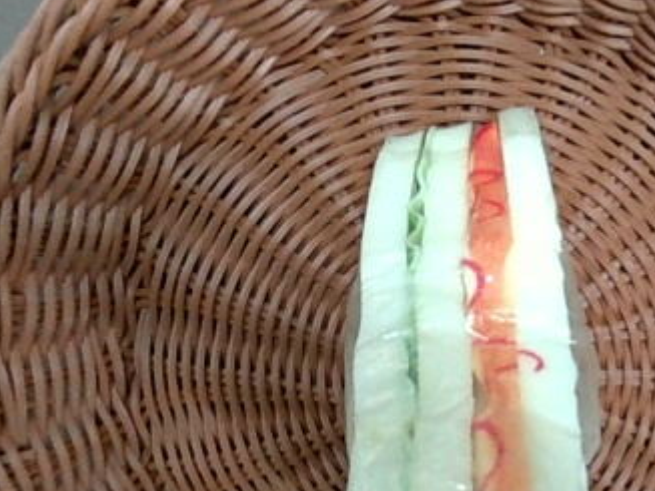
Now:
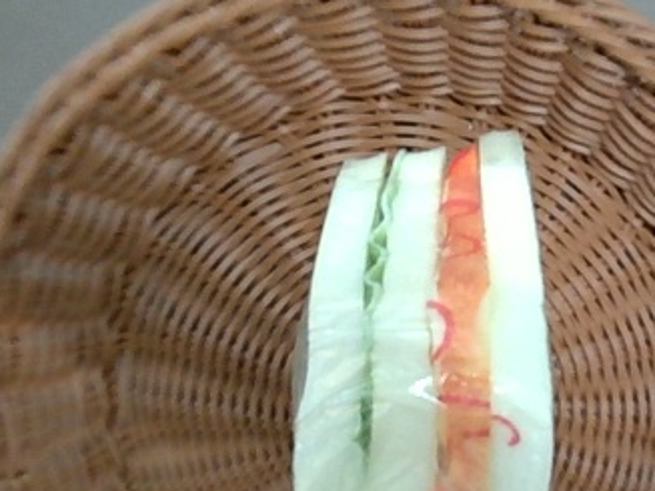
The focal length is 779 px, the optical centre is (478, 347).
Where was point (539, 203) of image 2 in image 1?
[619, 143]
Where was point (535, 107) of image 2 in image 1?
[620, 27]
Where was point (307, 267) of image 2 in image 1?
[352, 214]
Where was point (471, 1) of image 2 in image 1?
out of view
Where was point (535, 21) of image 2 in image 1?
out of view
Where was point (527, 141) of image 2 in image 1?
[606, 69]
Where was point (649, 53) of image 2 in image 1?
out of view
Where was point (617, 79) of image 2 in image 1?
out of view
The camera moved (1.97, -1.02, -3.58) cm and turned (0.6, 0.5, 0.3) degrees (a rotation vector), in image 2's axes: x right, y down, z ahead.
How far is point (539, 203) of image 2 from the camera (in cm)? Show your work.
In image 1: (619, 143)
Lens distortion: small
With the camera's turn undone = (619, 143) rotated by (-0.6, -0.5, -0.3) degrees = (611, 151)
Parallax in x = 611 - 539 = 72 px
Pixels from centre = 611 - 478 = 133 px
Depth = (focal length * move right - pixels from centre * move ahead) / parallax = (779 * 1.97 - 133 * (-3.58)) / 72 = (1534.63 - (-476.14)) / 72 = 2010.77 / 72 = 27.9 cm
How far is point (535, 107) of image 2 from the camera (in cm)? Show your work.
In image 1: (620, 27)
Lens distortion: small
With the camera's turn undone = (620, 27) rotated by (-0.6, -0.5, -0.3) degrees = (611, 36)
Parallax in x = 611 - 535 = 76 px
Pixels from centre = 611 - 478 = 133 px
Depth = (focal length * move right - pixels from centre * move ahead) / parallax = (779 * 1.97 - 133 * (-3.58)) / 76 = (1534.63 - (-476.14)) / 76 = 2010.77 / 76 = 26.5 cm
